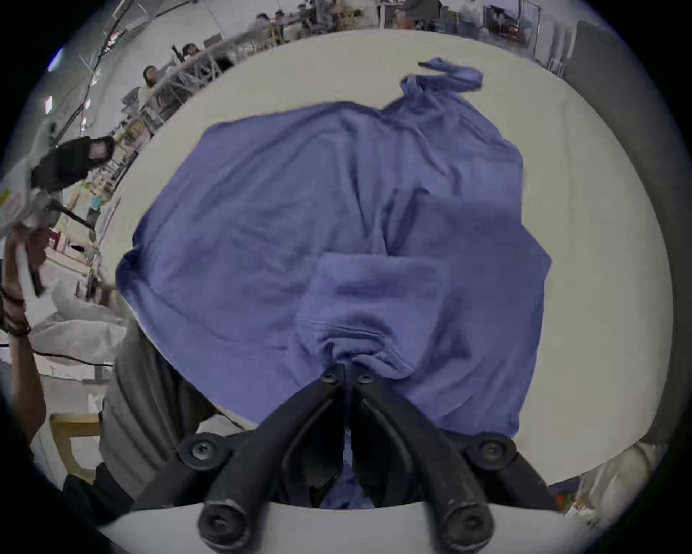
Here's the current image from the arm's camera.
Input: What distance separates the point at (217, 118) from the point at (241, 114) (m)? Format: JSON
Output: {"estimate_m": 0.085}
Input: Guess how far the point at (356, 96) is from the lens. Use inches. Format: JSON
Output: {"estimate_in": 8.2}
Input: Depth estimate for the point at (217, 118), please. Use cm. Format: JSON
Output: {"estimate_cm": 27.0}
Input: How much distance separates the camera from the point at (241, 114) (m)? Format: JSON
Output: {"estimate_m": 0.247}
